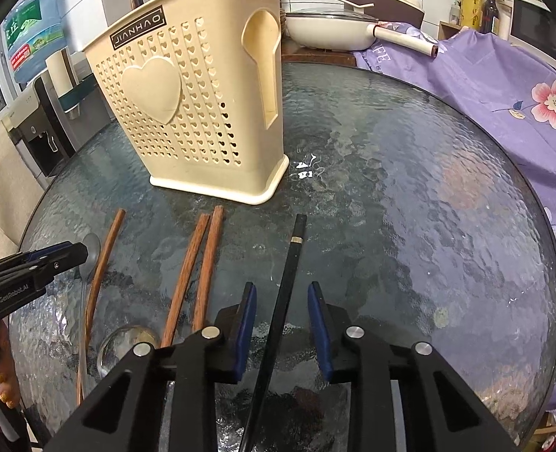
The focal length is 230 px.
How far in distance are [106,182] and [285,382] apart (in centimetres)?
29.4

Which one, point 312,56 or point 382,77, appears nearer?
point 382,77

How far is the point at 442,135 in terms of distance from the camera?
0.23 m

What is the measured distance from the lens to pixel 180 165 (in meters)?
0.17

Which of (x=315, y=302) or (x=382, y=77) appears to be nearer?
(x=315, y=302)

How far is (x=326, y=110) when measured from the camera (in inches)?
10.71

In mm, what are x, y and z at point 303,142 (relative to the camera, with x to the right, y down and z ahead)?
(26, -85, 226)

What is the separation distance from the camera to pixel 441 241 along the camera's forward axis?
0.469ft

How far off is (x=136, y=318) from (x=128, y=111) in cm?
15.3

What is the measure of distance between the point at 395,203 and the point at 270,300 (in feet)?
0.40

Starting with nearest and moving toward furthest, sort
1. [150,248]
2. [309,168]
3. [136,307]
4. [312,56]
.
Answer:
1. [136,307]
2. [150,248]
3. [309,168]
4. [312,56]

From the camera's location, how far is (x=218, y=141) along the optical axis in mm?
138

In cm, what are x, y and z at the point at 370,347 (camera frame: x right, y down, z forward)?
(3.2, 4.2, 6.8)

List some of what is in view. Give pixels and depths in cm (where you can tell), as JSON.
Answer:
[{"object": "purple flowered cloth", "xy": [507, 79]}, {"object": "cream perforated utensil holder", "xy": [194, 109], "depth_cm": 12.1}, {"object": "clear spoon", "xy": [87, 256]}, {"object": "white pan", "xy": [330, 30]}, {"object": "single brown chopstick", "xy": [100, 271], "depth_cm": 14.7}, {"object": "black chopstick", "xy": [281, 298], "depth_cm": 13.3}]

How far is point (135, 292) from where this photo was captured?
0.464 feet

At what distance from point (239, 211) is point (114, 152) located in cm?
26.5

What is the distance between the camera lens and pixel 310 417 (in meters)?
0.09

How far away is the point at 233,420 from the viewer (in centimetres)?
9.0
